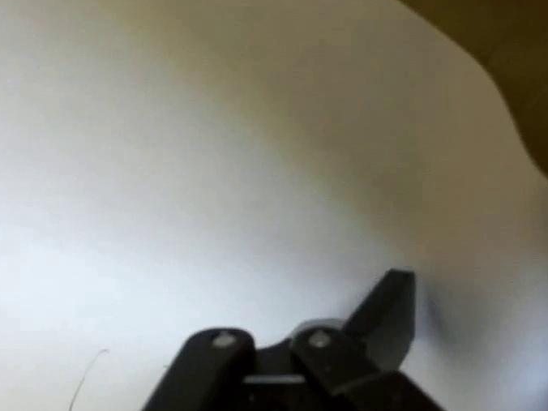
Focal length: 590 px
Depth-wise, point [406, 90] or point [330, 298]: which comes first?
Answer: Point [406, 90]
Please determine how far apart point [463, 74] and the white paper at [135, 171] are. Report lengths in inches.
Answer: 3.1 in
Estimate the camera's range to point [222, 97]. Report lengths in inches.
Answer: 5.5 in
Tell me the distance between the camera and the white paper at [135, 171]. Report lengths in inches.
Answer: 5.9 in
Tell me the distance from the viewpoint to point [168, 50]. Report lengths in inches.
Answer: 5.4 in
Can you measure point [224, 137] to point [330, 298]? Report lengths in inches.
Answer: 1.9 in
